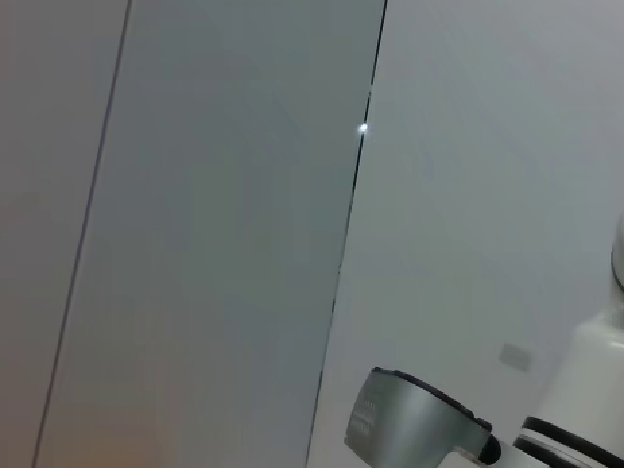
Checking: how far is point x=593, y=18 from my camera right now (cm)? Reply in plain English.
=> Somewhere near 82.4 cm.
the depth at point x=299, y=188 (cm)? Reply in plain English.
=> Looks like 78.3 cm.
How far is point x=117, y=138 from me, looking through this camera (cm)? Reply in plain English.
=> 54.8 cm, roughly.
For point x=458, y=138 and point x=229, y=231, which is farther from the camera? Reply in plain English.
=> That would be point x=458, y=138.
